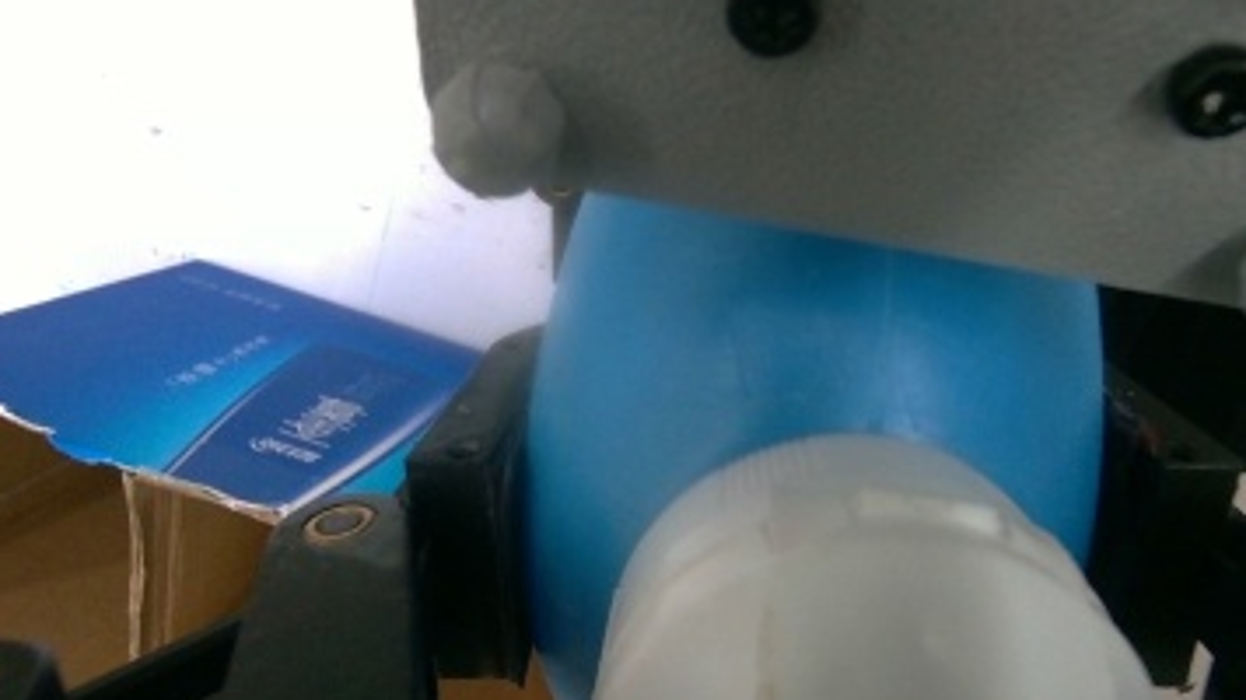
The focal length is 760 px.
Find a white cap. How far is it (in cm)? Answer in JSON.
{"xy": [855, 607], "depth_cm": 4.9}
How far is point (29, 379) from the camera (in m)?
0.240
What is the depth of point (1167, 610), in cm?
7.6
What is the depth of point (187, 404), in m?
0.259
